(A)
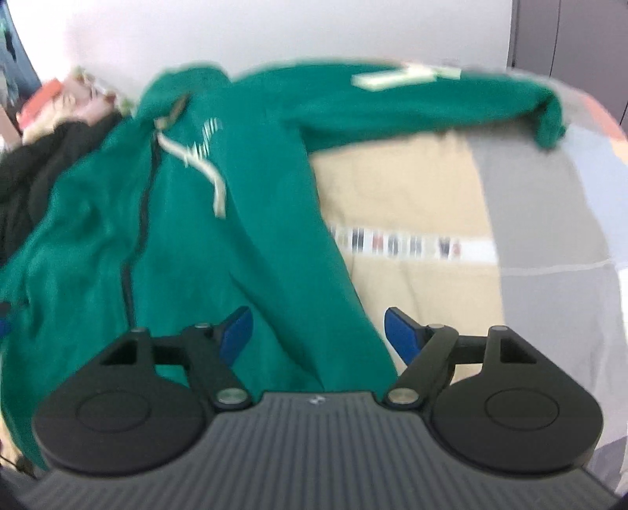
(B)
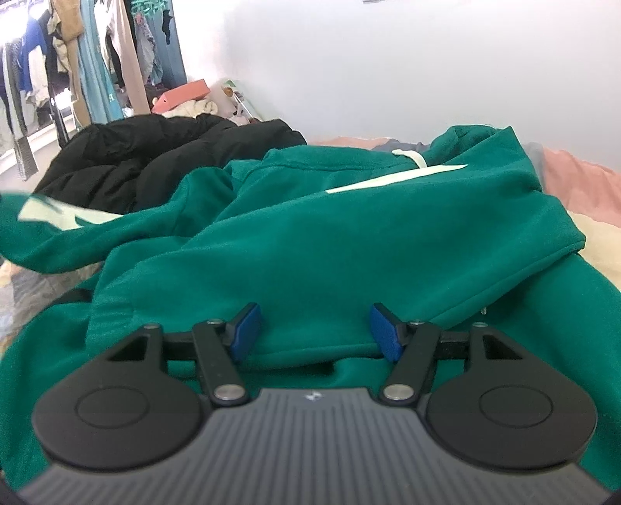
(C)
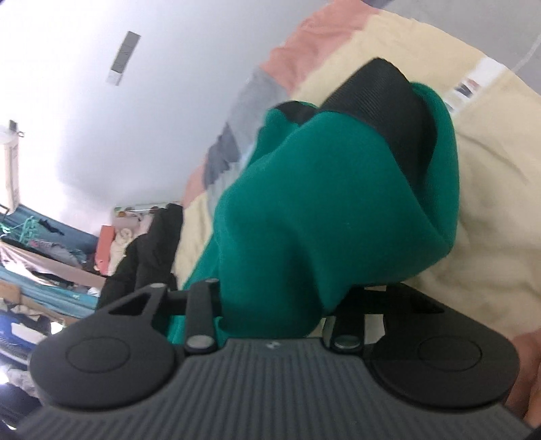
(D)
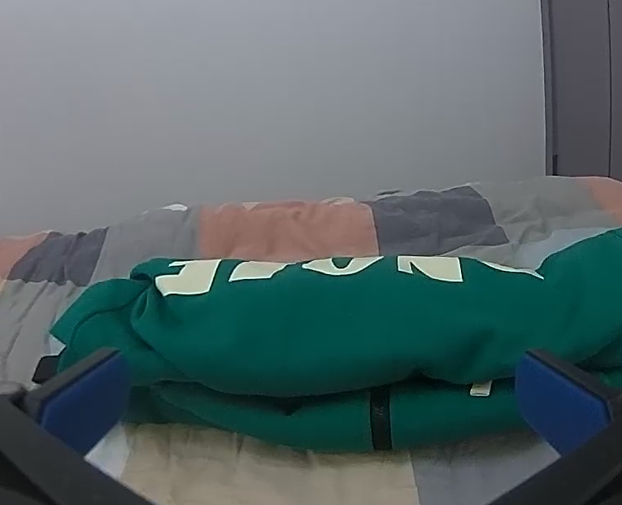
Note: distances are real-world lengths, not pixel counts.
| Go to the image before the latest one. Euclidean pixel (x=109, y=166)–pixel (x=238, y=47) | 127.2 centimeters. |
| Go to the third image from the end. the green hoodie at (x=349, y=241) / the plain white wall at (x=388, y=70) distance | 142.0 centimeters. |
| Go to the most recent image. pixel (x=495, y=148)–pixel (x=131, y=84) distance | 116.0 centimeters. |
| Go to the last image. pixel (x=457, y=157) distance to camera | 185.2 centimeters. |
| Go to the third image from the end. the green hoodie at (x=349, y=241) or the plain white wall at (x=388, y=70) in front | The green hoodie. |
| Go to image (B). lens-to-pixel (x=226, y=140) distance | 47.9 centimeters. |
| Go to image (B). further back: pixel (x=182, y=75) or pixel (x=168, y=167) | Pixel (x=182, y=75). |
